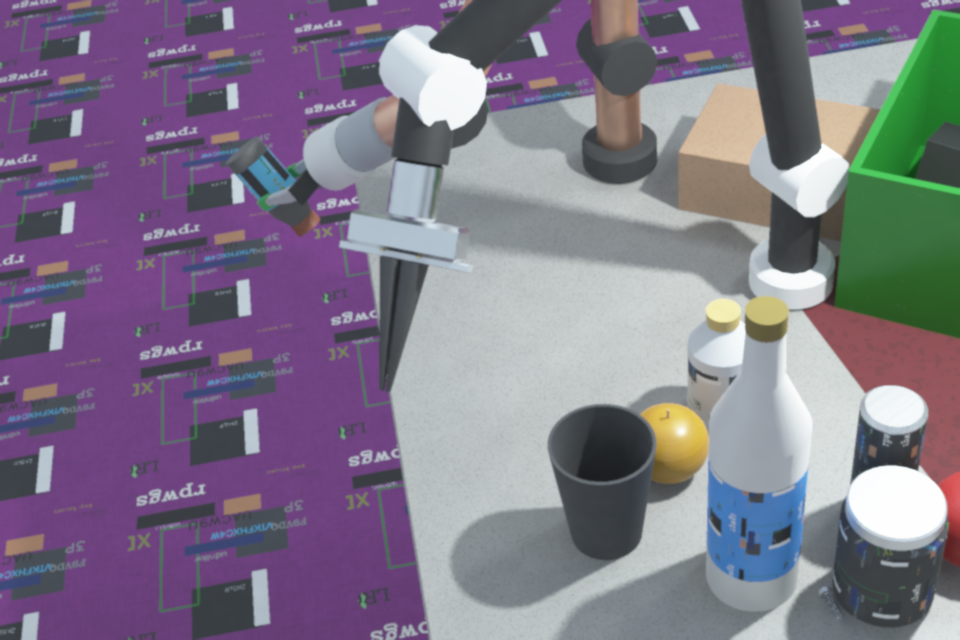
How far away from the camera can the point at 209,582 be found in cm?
217.3

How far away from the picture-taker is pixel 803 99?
1251 mm

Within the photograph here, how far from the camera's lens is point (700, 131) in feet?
4.98

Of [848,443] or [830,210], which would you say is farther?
[830,210]

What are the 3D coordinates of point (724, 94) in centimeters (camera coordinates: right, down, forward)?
(27.2, -25.1, 156.5)

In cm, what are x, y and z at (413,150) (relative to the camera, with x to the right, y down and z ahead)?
(-5.5, -14.0, 116.4)

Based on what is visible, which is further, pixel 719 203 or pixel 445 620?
pixel 719 203

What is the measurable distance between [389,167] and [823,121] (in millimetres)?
499

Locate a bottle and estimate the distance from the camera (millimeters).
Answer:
[271, 181], 1457 millimeters

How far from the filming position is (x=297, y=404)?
244.0cm

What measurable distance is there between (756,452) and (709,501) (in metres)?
0.10

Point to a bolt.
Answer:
(827,595)

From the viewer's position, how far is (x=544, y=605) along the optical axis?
3.871 ft

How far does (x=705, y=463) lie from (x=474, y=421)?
0.22 m

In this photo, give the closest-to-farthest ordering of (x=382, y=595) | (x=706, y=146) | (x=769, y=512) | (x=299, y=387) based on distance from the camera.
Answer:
(x=769, y=512), (x=706, y=146), (x=382, y=595), (x=299, y=387)

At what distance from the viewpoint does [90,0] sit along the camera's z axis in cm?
357.8

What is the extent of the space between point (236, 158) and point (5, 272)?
151.3 centimetres

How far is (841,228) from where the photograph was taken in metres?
1.47

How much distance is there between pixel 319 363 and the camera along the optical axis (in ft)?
8.24
